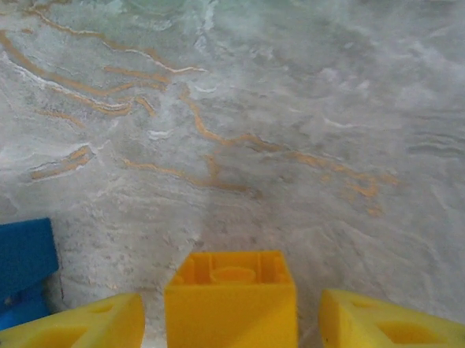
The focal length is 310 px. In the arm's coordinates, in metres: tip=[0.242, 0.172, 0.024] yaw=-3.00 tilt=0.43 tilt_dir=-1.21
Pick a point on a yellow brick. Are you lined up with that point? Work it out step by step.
Yellow brick: at (231, 315)
Spot straight below the gripper: (231, 305)
Offset right in the picture: about 0.002 m
Offset up in the picture: about 0.007 m, after correcting for the viewing angle (in raw pixels, the point is below the landing spot)
Picture right, in the arm's axes = (cos(yaw), sin(yaw)) = (cos(-3.00), sin(-3.00)) = (-0.990, -0.141)
Picture up, in the arm's axes = (-sin(yaw), cos(yaw)) = (0.141, -0.990)
Move = offset right * picture right + offset up * picture up = 0.002 * (-0.990, -0.141) + 0.007 * (0.141, -0.990) = (-0.001, -0.007) m
New position = tip + move = (0.242, 0.172) + (-0.001, -0.007) = (0.241, 0.165) m
Length of the move = sqrt((-0.001)^2 + (-0.007)^2) = 0.007 m
Lined up (within 0.02 m)? 0.007 < 0.02, so yes
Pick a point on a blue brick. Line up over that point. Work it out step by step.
Blue brick: at (10, 263)
Spot straight below the gripper: (231, 305)
Offset right in the picture: about -0.063 m
Offset up in the picture: about 0.015 m
Picture right, in the arm's axes = (cos(yaw), sin(yaw)) = (cos(-3.00), sin(-3.00)) = (-0.990, -0.141)
Picture up, in the arm's axes = (-sin(yaw), cos(yaw)) = (0.141, -0.990)
Move = offset right * picture right + offset up * picture up = -0.063 * (-0.990, -0.141) + 0.015 * (0.141, -0.990) = (0.064, -0.006) m
New position = tip + move = (0.242, 0.172) + (0.064, -0.006) = (0.306, 0.166) m
Length of the move = sqrt(0.064^2 + (-0.006)^2) = 0.064 m
Lined up before the move (within 0.02 m)? 0.064 >= 0.02, so no
